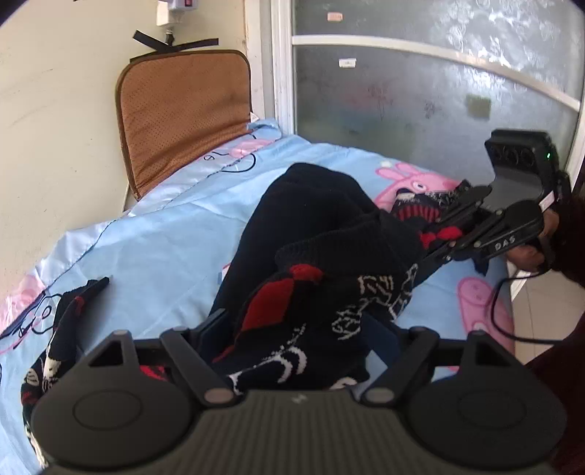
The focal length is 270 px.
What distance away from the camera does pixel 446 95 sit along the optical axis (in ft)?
1.39

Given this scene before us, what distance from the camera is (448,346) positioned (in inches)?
3.19

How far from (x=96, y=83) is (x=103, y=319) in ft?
1.14

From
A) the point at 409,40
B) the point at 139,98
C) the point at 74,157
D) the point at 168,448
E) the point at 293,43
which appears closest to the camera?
the point at 168,448

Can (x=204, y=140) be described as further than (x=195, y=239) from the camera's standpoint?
Yes

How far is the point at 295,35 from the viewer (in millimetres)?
474

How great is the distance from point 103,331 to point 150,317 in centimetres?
5.6

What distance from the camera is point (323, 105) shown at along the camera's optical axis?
0.57m

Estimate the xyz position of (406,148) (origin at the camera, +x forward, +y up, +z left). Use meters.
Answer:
(0.542, 0.228, -0.238)

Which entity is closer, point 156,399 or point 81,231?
point 156,399

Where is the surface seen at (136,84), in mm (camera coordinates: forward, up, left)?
(319, 267, 261)

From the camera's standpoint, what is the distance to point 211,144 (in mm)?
514

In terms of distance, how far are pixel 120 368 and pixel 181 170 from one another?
45.3cm

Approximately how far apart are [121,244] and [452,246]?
38.6 centimetres

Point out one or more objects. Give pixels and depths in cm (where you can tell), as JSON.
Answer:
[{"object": "brown cushion", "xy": [183, 113], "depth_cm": 42.7}, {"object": "small dark navy knit sweater", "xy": [322, 219]}, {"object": "frosted glass door", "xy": [421, 80]}, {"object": "cable", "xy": [492, 310]}, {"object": "light blue cartoon-print sheet", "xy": [165, 234], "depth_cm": 31.6}]

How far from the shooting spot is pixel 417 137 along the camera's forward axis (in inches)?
20.21

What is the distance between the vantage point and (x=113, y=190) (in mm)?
371

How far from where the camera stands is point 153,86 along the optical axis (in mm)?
347
